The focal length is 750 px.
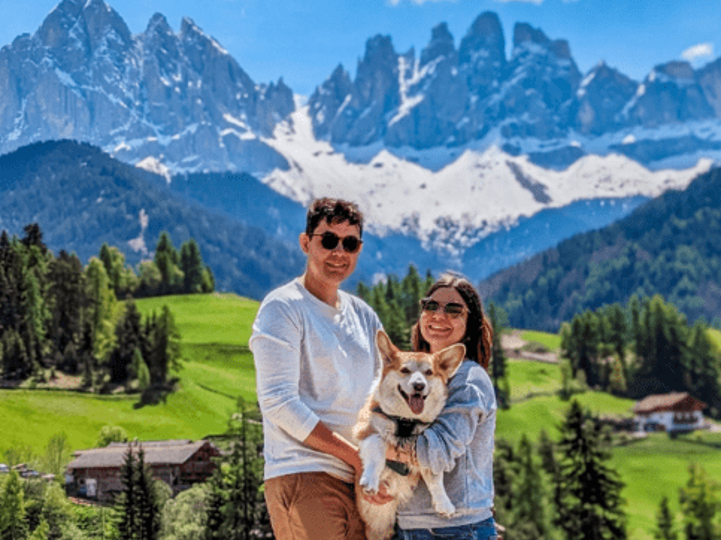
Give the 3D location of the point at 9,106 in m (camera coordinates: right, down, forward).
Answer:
(-20.76, -9.67, 44.36)

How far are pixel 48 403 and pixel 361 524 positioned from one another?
46.2 meters

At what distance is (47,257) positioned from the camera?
59.7 metres

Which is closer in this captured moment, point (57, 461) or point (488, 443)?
point (488, 443)

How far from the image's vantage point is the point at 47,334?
53023mm

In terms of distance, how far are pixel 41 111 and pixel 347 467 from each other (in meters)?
49.5

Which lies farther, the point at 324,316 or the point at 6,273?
the point at 6,273

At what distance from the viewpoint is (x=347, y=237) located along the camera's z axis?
26.1 ft

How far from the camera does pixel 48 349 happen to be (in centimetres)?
5188

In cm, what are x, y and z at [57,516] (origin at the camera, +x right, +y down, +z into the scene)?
(-1558, 1270, 3885)

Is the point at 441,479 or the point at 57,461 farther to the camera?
the point at 57,461

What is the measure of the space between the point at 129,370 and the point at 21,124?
2419 cm

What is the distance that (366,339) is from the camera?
26.4 ft

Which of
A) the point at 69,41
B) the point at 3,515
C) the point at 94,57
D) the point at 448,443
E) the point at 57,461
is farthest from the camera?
the point at 94,57

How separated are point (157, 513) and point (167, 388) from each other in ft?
81.5

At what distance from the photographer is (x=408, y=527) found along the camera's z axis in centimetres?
722

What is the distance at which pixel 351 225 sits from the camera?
26.3 feet

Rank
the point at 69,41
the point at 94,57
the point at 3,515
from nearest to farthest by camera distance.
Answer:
1. the point at 3,515
2. the point at 69,41
3. the point at 94,57

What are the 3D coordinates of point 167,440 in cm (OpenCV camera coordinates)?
(-1454, 1291, 5702)

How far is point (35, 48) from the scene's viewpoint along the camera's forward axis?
39539 millimetres

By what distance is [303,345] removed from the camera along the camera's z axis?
7559 millimetres

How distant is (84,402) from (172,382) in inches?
688

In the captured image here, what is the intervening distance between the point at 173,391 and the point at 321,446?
212ft
